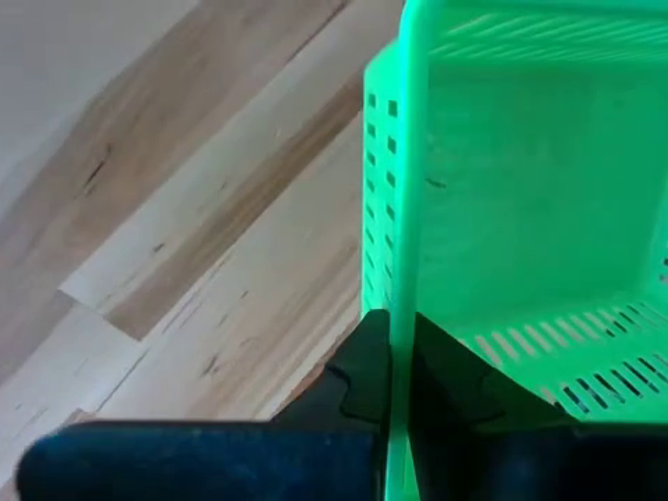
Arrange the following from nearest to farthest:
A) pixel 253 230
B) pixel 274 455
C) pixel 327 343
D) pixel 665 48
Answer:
pixel 274 455, pixel 665 48, pixel 253 230, pixel 327 343

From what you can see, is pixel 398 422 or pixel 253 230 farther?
pixel 253 230

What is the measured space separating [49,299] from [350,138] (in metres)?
0.166

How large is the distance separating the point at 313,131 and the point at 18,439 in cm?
20.4

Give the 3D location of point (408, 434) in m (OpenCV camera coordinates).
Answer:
(0.015, 0.038, 0.091)

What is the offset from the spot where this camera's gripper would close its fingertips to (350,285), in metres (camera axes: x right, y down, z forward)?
(-0.007, 0.002, 0.165)

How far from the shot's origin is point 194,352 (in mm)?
241

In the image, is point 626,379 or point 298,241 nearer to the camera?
point 626,379

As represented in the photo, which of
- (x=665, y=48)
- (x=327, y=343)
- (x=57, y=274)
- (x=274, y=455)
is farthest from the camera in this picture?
(x=327, y=343)

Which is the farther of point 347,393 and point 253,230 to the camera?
point 253,230

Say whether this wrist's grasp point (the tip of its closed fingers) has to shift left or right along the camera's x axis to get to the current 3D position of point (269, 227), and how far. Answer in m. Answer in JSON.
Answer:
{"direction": "left", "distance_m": 0.051}

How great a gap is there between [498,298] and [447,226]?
5.0cm

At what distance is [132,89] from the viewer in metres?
0.203

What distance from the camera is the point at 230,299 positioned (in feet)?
0.799

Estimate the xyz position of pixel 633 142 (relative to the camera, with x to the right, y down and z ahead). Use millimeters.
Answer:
(141, -51, 202)

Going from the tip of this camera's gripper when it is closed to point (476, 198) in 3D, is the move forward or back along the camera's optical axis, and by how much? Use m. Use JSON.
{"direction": "forward", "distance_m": 0.081}

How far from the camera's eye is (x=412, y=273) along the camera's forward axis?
0.083 meters

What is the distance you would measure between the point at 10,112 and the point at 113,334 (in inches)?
4.12

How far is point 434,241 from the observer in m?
0.191

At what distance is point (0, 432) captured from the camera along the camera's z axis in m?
0.211

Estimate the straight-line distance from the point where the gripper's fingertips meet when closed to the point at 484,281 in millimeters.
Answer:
111

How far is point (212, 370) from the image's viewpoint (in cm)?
24.8

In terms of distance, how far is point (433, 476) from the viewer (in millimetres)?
75

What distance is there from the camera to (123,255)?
21.6 centimetres

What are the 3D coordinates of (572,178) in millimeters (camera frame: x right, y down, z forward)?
(109, -33, 200)

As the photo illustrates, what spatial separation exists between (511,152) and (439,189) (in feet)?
0.119

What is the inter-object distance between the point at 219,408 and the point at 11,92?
0.178 metres
